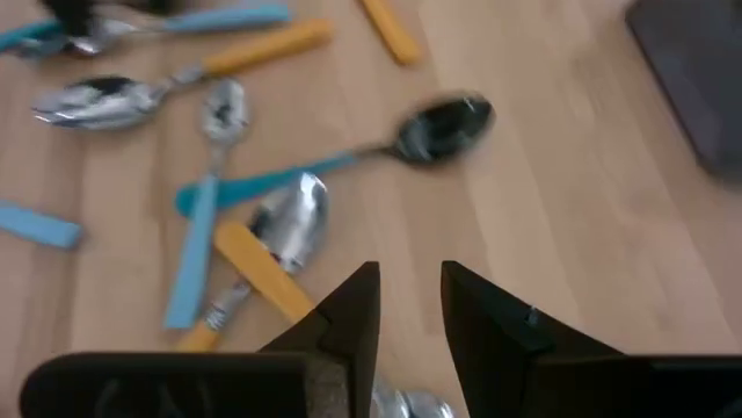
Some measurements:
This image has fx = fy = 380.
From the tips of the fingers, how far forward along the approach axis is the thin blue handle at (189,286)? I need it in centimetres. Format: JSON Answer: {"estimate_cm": 7.6}
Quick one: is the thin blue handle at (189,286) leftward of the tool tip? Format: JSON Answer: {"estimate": true}
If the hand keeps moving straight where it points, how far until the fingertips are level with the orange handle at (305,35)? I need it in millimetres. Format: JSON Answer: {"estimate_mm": 198}
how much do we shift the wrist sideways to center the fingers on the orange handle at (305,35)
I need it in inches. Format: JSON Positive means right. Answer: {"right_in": -2.4}
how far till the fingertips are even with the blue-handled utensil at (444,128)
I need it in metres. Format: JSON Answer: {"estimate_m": 0.138}
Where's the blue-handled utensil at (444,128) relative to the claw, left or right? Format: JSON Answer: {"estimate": "right"}
